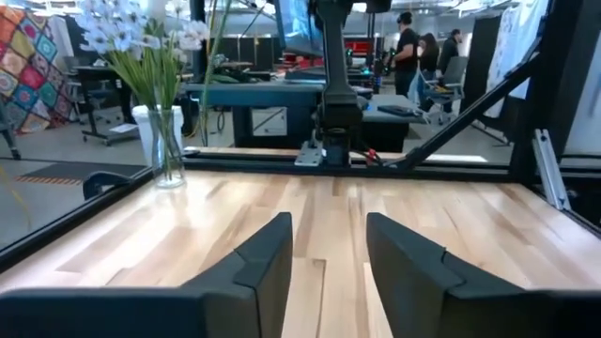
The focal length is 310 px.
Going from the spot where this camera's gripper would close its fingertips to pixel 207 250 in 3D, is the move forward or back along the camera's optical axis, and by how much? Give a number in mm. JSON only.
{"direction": "forward", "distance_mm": 271}

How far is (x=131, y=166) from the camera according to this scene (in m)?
3.052

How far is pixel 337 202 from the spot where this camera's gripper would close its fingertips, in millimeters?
406

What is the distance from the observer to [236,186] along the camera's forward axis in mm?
570

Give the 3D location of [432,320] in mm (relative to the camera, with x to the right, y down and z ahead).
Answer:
(27, 31, 63)

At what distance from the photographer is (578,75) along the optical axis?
1.656 ft

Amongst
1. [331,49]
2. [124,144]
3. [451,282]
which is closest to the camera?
[451,282]

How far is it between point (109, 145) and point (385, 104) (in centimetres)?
380.8

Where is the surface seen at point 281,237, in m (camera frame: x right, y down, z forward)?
(-0.006, 0.018, 0.084)

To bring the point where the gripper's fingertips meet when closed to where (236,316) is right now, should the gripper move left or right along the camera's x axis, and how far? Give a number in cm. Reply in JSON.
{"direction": "left", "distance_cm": 2.0}

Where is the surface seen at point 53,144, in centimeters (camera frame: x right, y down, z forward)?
(-316.4, -35.0, 380.4)

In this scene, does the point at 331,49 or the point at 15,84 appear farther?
the point at 15,84

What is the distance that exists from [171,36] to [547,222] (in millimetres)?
637

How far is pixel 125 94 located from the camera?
410.1cm

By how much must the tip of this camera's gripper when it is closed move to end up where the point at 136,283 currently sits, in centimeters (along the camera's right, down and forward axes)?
(-18.9, 10.1, 21.5)

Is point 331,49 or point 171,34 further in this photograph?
point 331,49

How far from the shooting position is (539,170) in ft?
1.753

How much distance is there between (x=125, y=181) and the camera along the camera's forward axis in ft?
1.740

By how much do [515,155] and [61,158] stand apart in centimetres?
409.0

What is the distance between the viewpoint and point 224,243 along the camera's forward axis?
1.302 ft

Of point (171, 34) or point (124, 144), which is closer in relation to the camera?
point (171, 34)

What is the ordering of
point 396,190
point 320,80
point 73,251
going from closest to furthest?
1. point 73,251
2. point 396,190
3. point 320,80

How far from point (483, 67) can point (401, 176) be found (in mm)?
3862

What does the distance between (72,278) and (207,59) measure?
83.6 cm

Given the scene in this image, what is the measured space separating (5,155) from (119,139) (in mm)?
1123

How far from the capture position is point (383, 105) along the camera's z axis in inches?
39.80

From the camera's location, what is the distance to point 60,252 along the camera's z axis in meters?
0.373
